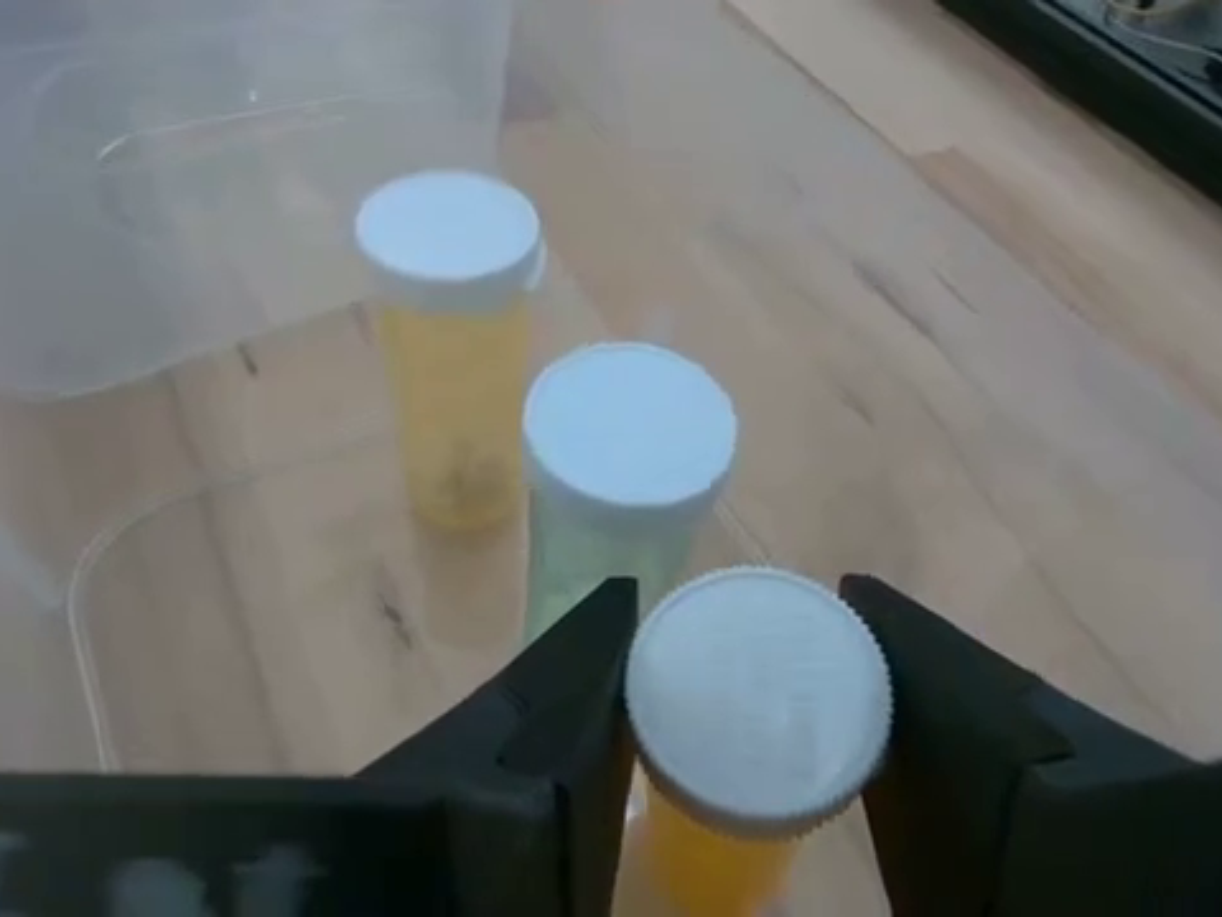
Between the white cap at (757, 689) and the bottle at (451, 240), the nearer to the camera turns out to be the white cap.
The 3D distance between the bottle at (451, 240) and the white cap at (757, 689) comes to 0.080 meters.
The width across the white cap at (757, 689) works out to 0.025 meters.
